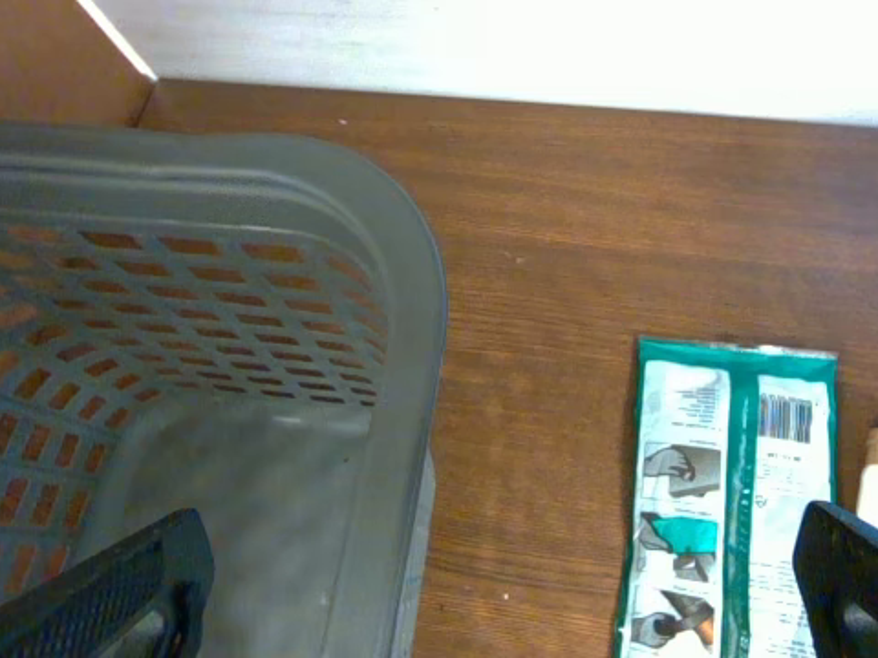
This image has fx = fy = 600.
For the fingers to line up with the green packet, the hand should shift 0.16 m to the right.
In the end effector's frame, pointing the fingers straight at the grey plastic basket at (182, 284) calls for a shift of 0.15 m to the left and 0.03 m down.
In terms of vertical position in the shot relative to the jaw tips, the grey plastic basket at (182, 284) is further up.
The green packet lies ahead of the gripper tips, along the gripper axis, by 0.29 m.
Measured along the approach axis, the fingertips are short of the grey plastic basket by 0.18 m.
